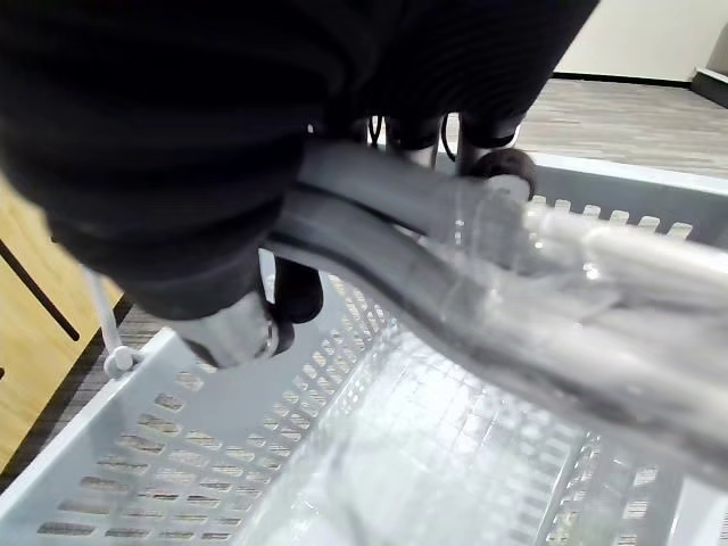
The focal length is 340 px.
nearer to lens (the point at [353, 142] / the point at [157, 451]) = point at [353, 142]
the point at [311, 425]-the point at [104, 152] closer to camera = point at [104, 152]
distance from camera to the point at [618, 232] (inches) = 2.6
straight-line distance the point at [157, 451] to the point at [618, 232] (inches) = 9.4
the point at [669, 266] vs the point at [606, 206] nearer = point at [669, 266]
